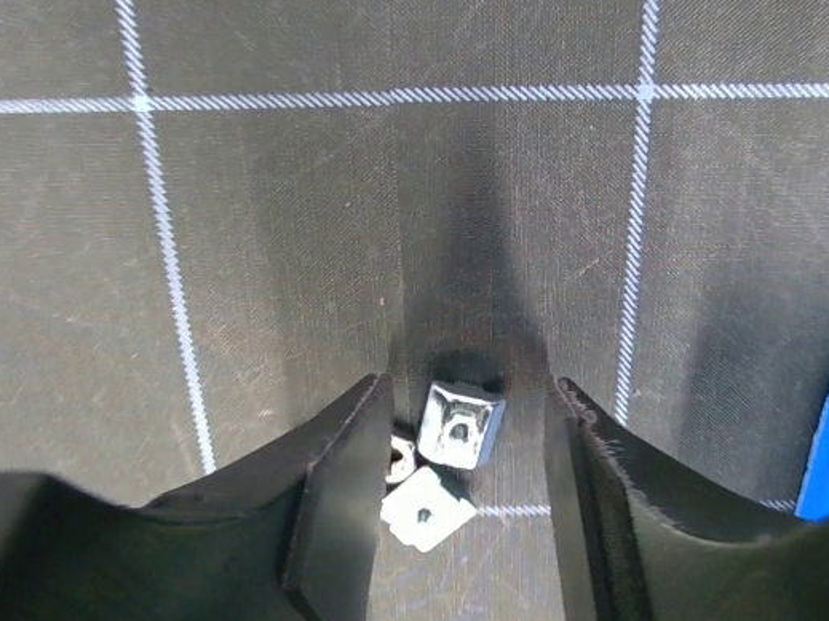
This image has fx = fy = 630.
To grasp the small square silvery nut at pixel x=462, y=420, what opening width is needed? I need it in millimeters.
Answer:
18 millimeters, roughly.
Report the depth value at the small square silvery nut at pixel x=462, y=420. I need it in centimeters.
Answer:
It's about 15.6 centimeters away.
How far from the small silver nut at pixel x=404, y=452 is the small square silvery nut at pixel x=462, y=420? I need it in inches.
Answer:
My estimate is 0.7 inches.
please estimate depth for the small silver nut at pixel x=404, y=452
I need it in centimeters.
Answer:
Around 16.0 centimeters.
